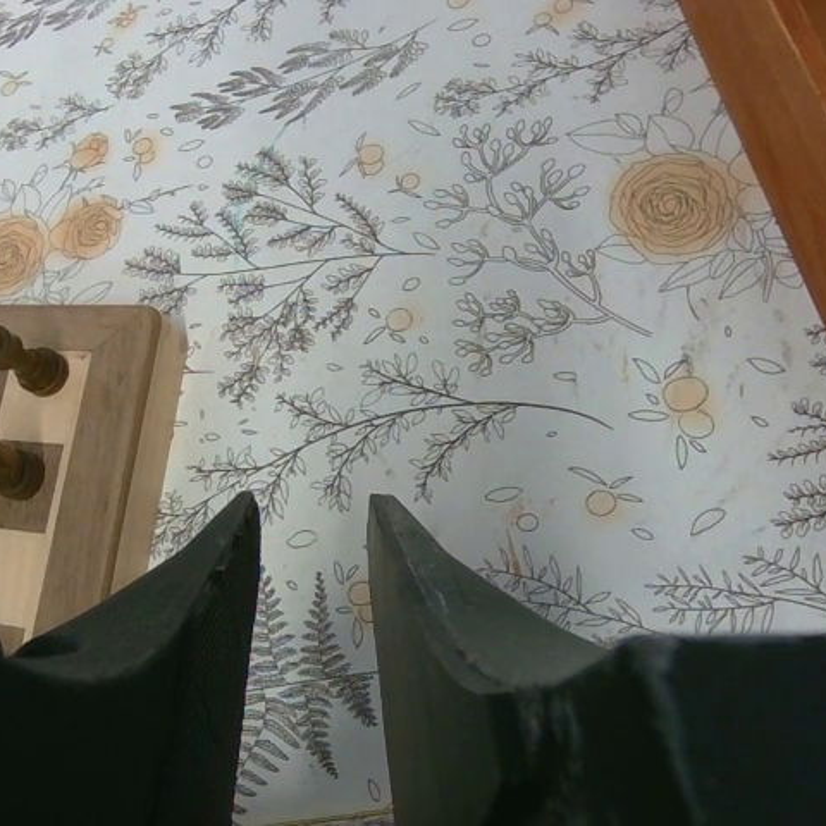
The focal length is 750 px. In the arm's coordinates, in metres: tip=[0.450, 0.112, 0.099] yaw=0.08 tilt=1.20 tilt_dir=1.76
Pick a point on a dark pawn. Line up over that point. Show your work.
Dark pawn: pixel (40, 369)
Going straight down, the gripper lands at: (402, 567)
Offset right in the image ~ -0.114 m
Offset up in the image ~ 0.066 m
Image right, in the arm's axes = (cos(yaw), sin(yaw)) = (cos(0.08), sin(0.08)) = (0.997, 0.080)
Image up, in the arm's axes = (-sin(yaw), cos(yaw)) = (-0.080, 0.997)
Move = offset right * image right + offset up * image up = -0.114 * (0.997, 0.080) + 0.066 * (-0.080, 0.997) = (-0.119, 0.057) m
Target = tip + move = (0.450, 0.112) + (-0.119, 0.057) = (0.331, 0.169) m
Distance to move = sqrt((-0.119)**2 + 0.057**2) = 0.132 m
Already lined up (within 0.02 m)? 0.132 >= 0.02, so no
